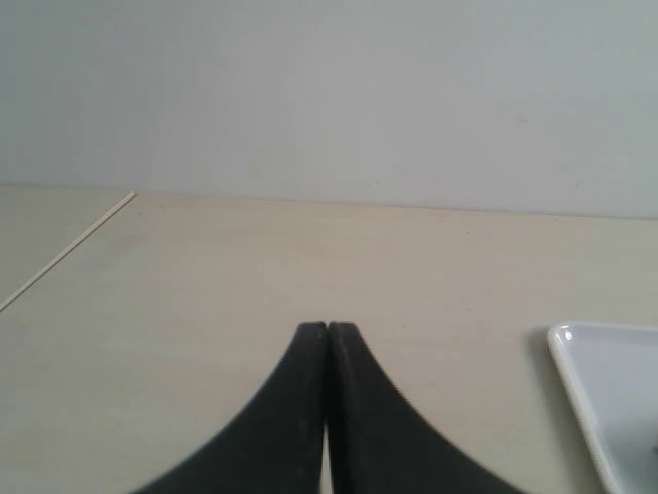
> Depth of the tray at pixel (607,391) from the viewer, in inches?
15.2 in.
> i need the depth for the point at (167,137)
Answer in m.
0.666 m.
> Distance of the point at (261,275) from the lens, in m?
0.533 m.
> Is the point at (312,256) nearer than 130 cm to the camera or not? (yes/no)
Yes.
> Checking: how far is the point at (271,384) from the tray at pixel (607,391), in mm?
383 mm.
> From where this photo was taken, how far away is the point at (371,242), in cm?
59.7 cm.
